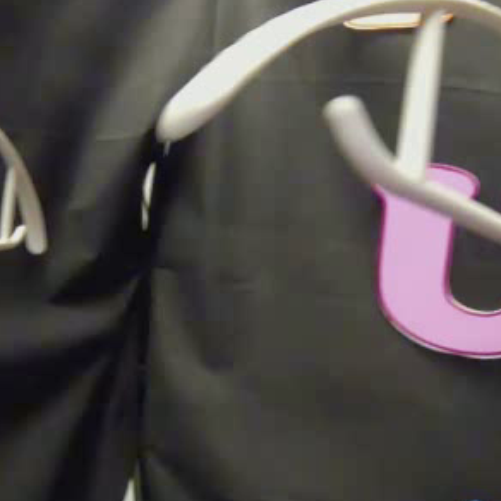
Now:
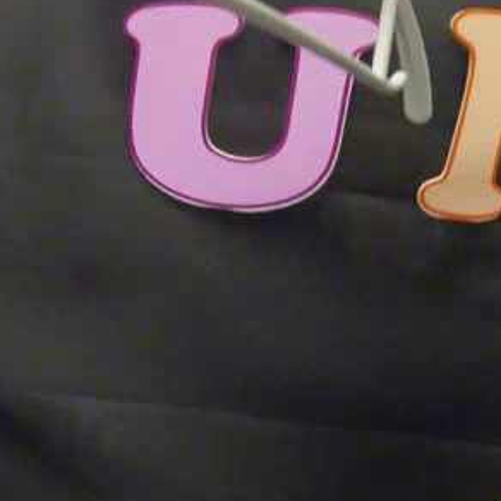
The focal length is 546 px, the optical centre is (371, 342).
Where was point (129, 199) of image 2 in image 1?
[375, 339]
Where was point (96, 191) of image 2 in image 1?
[345, 329]
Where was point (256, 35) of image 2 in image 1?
[489, 202]
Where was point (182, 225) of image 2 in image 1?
[423, 367]
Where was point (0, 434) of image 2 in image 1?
out of view
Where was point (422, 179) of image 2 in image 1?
out of view
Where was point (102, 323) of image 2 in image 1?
[345, 443]
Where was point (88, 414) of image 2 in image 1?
out of view
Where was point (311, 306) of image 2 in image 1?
out of view
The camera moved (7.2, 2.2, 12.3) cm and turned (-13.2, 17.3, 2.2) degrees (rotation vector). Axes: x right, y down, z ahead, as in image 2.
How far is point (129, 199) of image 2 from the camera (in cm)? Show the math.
Match in image 1: (375, 339)
Lens distortion: too large to triangulate
Depth by eye ≈ 58.7 cm
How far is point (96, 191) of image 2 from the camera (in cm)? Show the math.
Match in image 1: (345, 329)
Lens distortion: too large to triangulate
Depth by eye ≈ 58.1 cm
